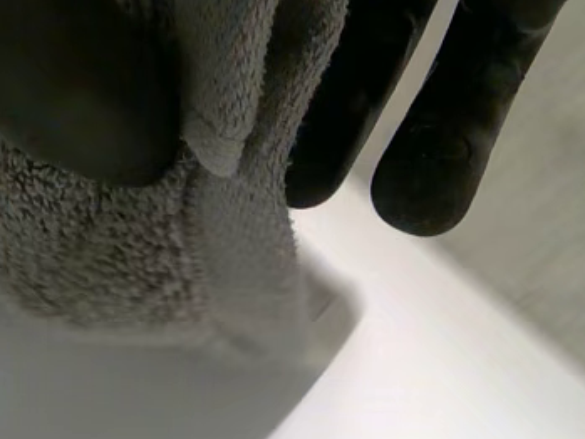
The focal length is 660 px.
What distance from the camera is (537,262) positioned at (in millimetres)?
644

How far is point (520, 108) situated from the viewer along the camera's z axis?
0.62 meters

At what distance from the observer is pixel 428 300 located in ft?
1.74

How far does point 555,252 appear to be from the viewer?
63.7 centimetres

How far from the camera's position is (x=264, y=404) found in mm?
278

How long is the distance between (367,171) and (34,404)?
1.649ft

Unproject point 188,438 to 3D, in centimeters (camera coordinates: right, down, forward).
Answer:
(-3.8, 8.0, 23.7)

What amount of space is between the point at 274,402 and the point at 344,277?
0.17 meters

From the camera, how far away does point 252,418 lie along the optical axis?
266 mm

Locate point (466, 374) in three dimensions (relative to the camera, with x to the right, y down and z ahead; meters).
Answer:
(0.116, 0.104, 0.457)

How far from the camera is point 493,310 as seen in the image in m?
0.63

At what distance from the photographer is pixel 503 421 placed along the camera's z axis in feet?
1.43

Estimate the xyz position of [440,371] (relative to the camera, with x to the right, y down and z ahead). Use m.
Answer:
(0.093, 0.096, 0.430)

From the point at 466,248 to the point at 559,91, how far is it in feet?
0.54

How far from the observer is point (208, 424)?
24.8cm
